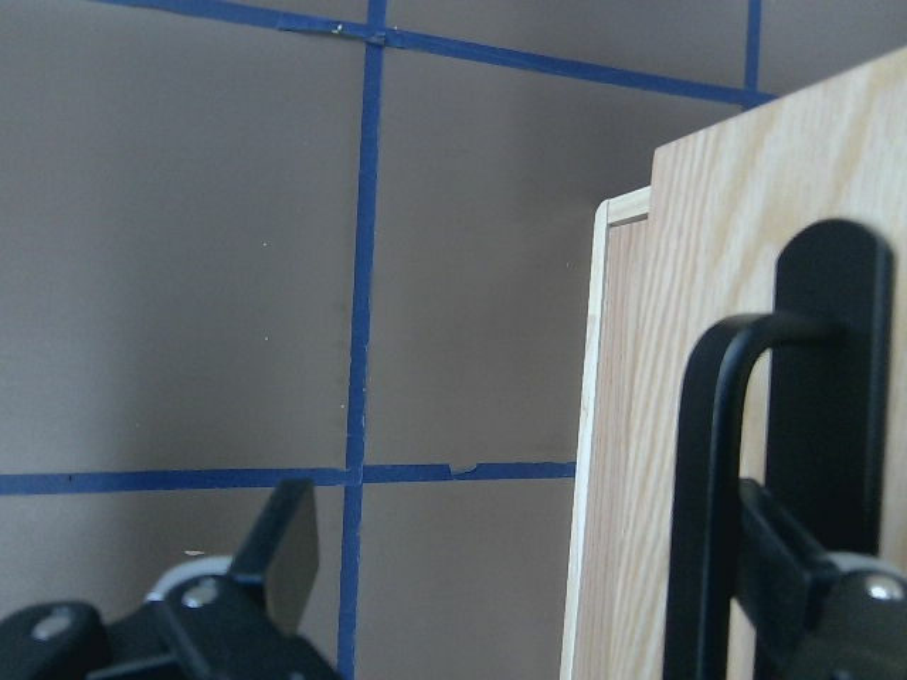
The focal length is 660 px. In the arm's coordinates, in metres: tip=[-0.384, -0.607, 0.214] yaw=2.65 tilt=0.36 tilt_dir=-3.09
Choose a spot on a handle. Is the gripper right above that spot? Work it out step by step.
Handle: pixel (709, 469)
Going straight down, the gripper lands at: (376, 400)
Offset right in the image ≈ 0.030 m
Offset up in the image ≈ 0.012 m (as if seen from straight overhead; perspective puts the point's pixel below the landing spot)
Image right, in the arm's axes = (cos(yaw), sin(yaw)) = (cos(2.65), sin(2.65)) = (-0.882, 0.472)
Image up, in the arm's axes = (-sin(yaw), cos(yaw)) = (-0.472, -0.882)
Move = offset right × image right + offset up × image up = 0.030 × (-0.882, 0.472) + 0.012 × (-0.472, -0.882) = (-0.032, 0.004) m
Goal = tip + move = (-0.384, -0.607) + (-0.032, 0.004) = (-0.416, -0.603) m
Distance to move = √((-0.032)² + 0.004²) = 0.032 m
Lined up (within 0.02 m)? 0.032 ≥ 0.02, so no
